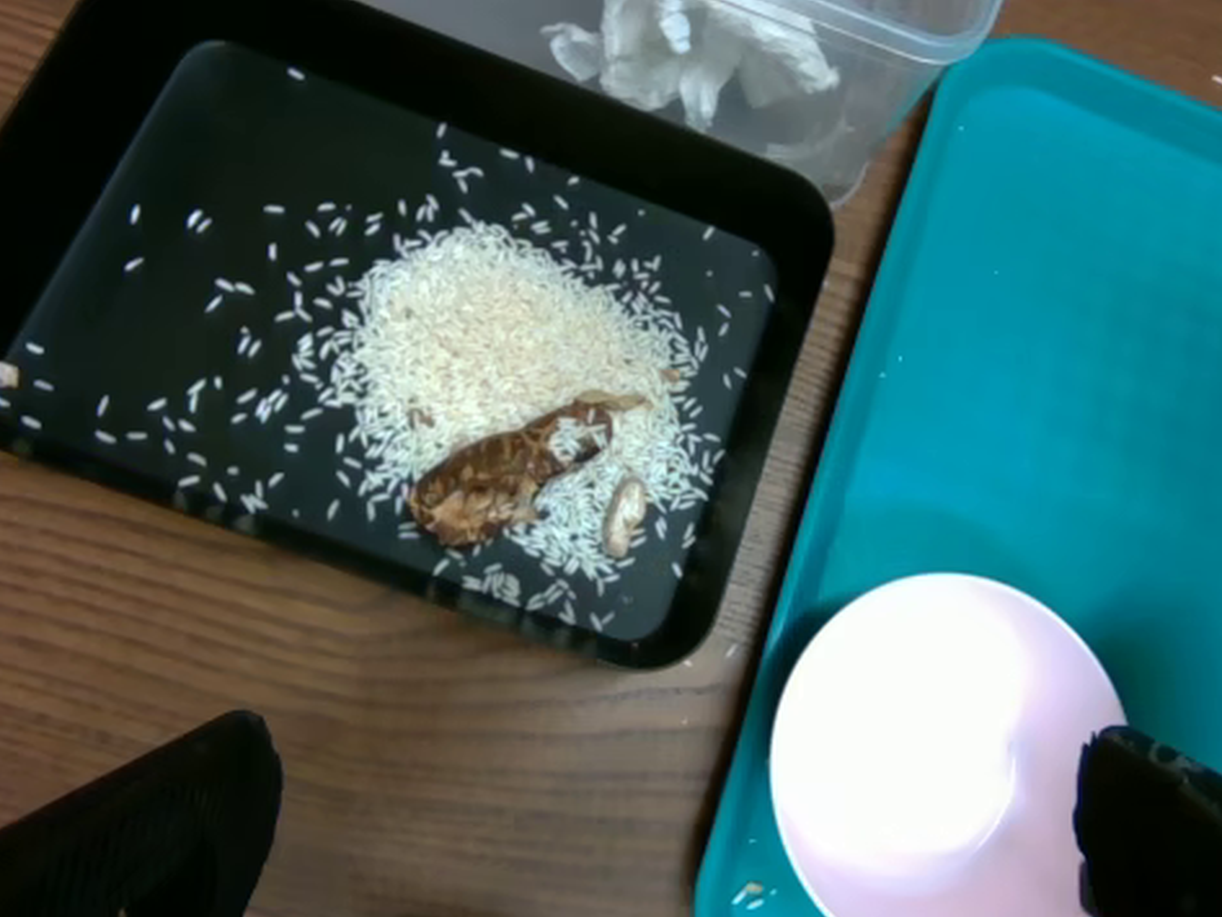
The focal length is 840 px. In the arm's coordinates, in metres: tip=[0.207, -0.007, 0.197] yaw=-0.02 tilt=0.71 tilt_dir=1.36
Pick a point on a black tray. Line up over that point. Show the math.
Black tray: pixel (228, 104)
Spot straight below the gripper: (582, 696)
Offset right in the image ≈ -0.143 m
Offset up in the image ≈ 0.215 m
Image right, in the arm's axes = (cos(yaw), sin(yaw)) = (cos(-0.02), sin(-0.02)) = (1.000, -0.020)
Image up, in the arm's axes = (-sin(yaw), cos(yaw)) = (0.020, 1.000)
Move = offset right × image right + offset up × image up = -0.143 × (1.000, -0.020) + 0.215 × (0.020, 1.000) = (-0.139, 0.218) m
Target = tip + move = (0.207, -0.007) + (-0.139, 0.218) = (0.068, 0.211) m
Length of the move = √((-0.139)² + 0.218²) = 0.259 m
Lined up before moving (within 0.02 m)? 0.259 ≥ 0.02, so no
